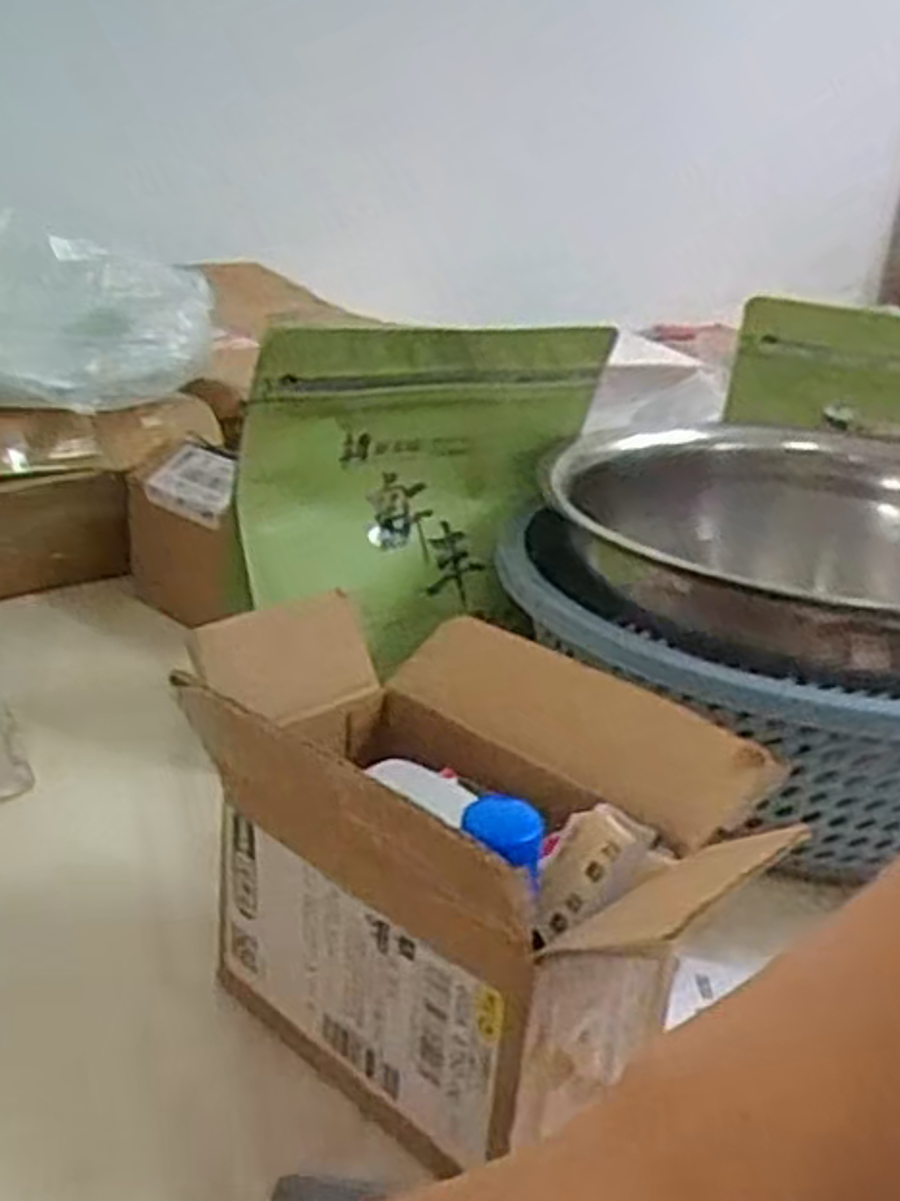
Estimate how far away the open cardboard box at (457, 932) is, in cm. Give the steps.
Endpoints: (189, 652), (666, 1013)
Real span ≈ 21.9 cm
Span in pixels = √((666 - 189)² + (1013 - 652)²) = 598 px
Focal length ≈ 1150 px
Distance = focal length × real span / span in pixels = 1150 × 21.9 / 598 = 42.1 cm
